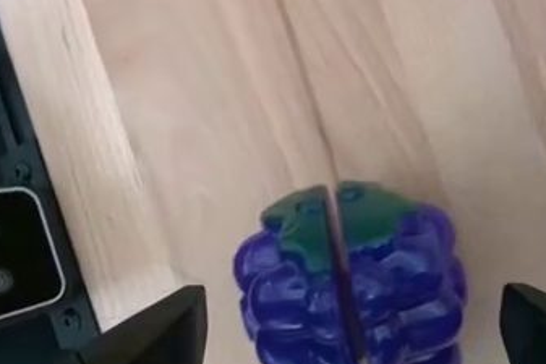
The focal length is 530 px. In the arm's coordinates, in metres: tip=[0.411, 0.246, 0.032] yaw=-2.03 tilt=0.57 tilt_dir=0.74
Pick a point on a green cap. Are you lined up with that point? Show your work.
Green cap: pixel (378, 214)
Where the gripper would land: (351, 306)
Gap right in the image ≈ 0.005 m
Gap up in the image ≈ 0.020 m
Image right, in the arm's axes = (cos(yaw), sin(yaw)) = (cos(-2.03), sin(-2.03)) = (-0.443, -0.896)
Image up, in the arm's axes = (-sin(yaw), cos(yaw)) = (0.896, -0.443)
Move = gap right · image right + gap up · image up = 0.005 · (-0.443, -0.896) + 0.020 · (0.896, -0.443) = (0.016, -0.013) m
Target = tip + move = (0.411, 0.246) + (0.016, -0.013) = (0.427, 0.233) m
Length of the move = √(0.016² + (-0.013)²) = 0.021 m
Lined up (within 0.02 m)? 0.021 ≥ 0.02, so no
